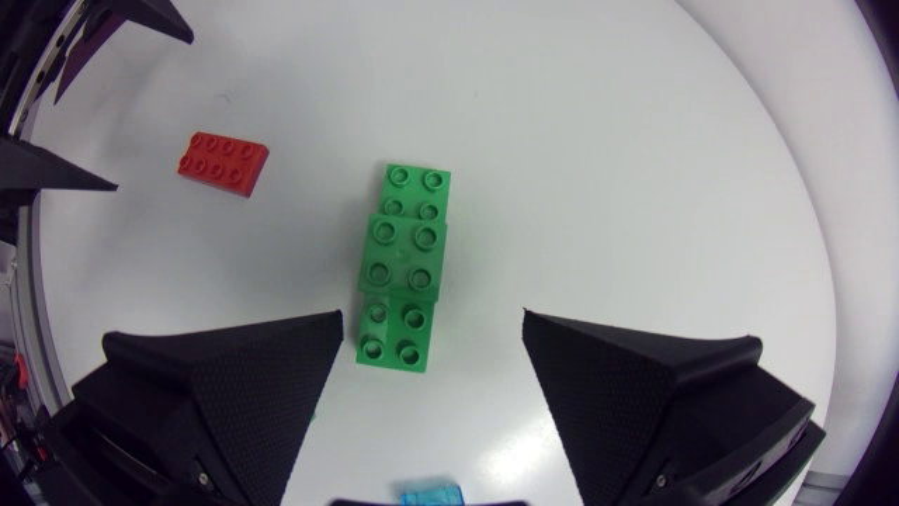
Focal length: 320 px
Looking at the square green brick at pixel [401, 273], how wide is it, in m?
0.03 m
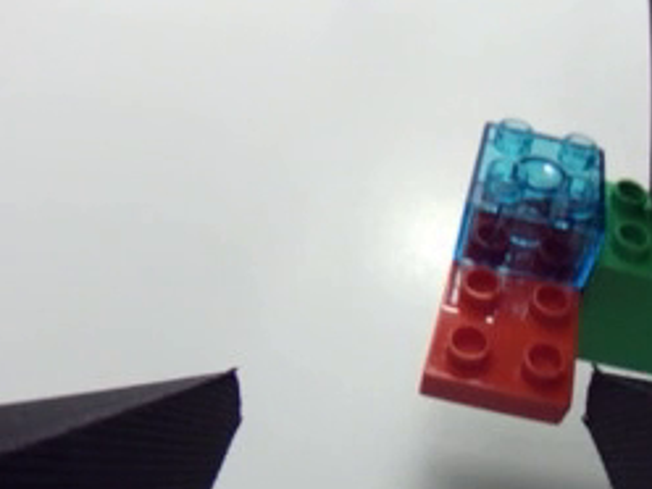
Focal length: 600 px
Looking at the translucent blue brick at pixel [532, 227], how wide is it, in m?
0.03 m
